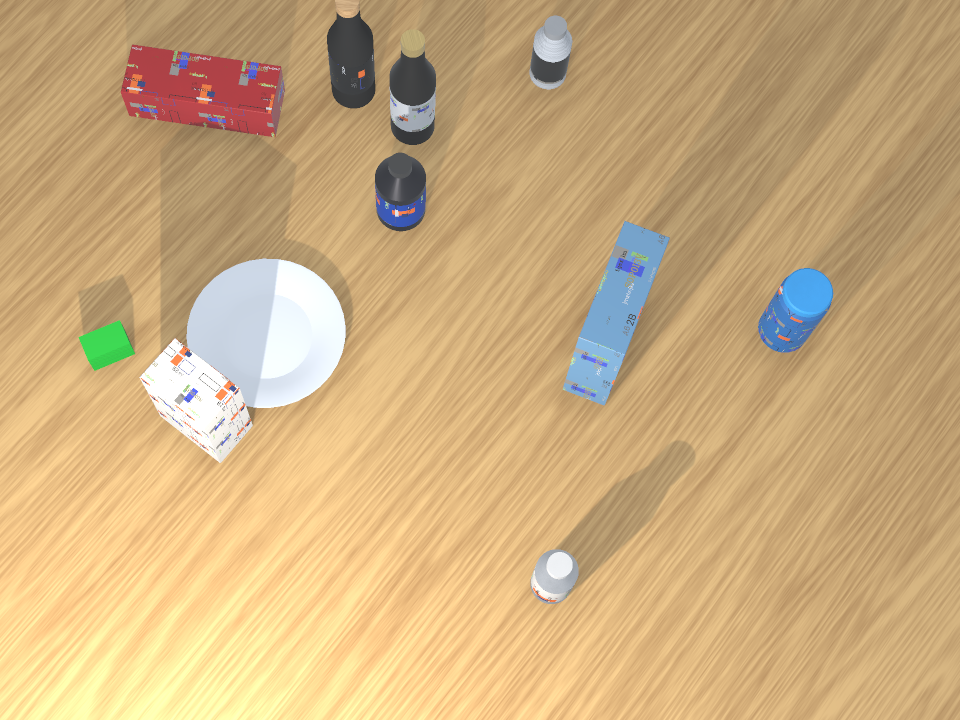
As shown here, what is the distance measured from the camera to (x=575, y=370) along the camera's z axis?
1.960 m

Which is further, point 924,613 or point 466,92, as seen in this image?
point 466,92

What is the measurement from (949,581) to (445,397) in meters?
0.679

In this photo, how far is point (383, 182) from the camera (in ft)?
6.591

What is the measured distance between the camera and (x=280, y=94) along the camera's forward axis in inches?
83.85

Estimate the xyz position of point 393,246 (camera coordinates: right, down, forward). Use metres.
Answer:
(-0.115, -0.151, 2.100)

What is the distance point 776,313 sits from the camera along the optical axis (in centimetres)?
198.6

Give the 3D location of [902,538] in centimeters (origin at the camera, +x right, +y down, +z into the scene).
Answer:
(53.7, 22.7, 200.5)

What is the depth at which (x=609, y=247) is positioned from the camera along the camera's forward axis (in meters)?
2.113

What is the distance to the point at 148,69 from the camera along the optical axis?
2089mm

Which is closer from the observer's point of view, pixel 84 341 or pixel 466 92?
pixel 84 341

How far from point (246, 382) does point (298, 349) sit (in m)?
0.080

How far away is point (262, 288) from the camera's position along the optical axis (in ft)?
6.781

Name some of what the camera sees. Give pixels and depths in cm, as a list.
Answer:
- bottle (412, 91): 200.9 cm
- plate (269, 330): 205.2 cm

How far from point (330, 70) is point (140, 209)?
0.314 metres

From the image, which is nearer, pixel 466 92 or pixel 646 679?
pixel 646 679

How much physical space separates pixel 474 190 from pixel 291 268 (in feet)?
0.889

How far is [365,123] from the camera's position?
2155 mm
